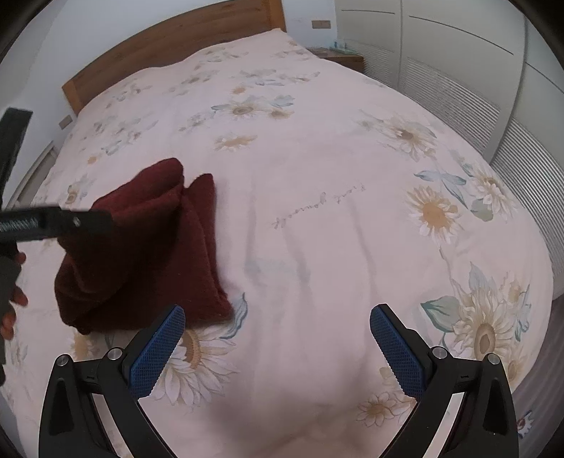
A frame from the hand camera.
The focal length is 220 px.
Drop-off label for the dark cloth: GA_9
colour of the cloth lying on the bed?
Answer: Dark maroon
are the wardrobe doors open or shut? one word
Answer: Shut
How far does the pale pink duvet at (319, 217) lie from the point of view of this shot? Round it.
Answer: 28 centimeters
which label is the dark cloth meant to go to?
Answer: The dark cloth should go to GA_9.
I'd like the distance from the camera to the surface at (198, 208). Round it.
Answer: 28 centimeters
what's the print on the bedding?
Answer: It has a floral print with large daisy-like flowers and leaves.
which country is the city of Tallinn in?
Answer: Estonia
